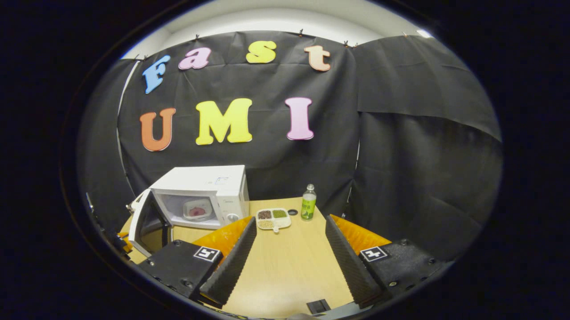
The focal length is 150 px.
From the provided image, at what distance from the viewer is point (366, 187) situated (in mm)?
857

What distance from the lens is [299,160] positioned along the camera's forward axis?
890mm

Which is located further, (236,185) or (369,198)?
(369,198)

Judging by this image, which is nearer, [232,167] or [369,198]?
[232,167]

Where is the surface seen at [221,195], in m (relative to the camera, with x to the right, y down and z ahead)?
(-0.217, 0.120, 0.428)

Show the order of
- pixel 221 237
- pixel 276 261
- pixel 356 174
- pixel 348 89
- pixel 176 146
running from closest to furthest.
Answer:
pixel 221 237 → pixel 276 261 → pixel 176 146 → pixel 348 89 → pixel 356 174

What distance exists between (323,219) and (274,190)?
41.2 cm

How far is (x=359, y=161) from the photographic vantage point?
91.0 centimetres

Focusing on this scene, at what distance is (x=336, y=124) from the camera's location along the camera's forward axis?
84.6cm

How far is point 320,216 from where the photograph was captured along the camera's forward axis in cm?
66.4

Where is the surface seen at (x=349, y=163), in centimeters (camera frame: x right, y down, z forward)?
(44.8, -0.6, 94.6)

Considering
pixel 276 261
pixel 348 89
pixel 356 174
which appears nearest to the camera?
pixel 276 261

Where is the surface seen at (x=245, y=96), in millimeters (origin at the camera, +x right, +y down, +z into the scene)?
(-242, -450, 717)

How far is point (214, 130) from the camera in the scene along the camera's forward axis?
0.741 meters

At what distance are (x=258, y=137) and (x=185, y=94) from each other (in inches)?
23.19

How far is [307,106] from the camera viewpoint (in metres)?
0.787

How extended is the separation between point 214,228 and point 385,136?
1038 mm

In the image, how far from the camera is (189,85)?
594mm

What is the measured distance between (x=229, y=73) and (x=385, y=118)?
96.8cm

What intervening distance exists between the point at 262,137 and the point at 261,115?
147 mm

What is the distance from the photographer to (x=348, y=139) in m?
0.883

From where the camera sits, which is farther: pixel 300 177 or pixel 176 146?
pixel 300 177

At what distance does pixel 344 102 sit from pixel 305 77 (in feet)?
1.016
